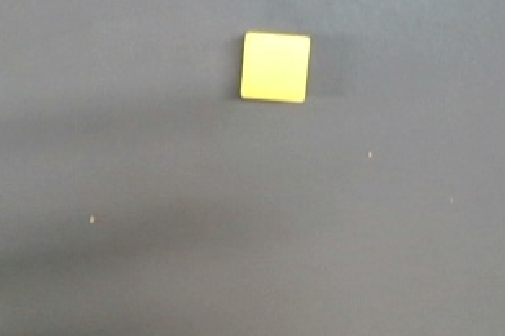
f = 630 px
### To grasp the yellow block, what opening width is needed? Answer in a sentence.
To grasp the yellow block, the gripper must open about 5.3 cm.

### Say the depth of the yellow block. Answer in a sentence.
In this image, the depth of the yellow block is roughly 47.7 cm.

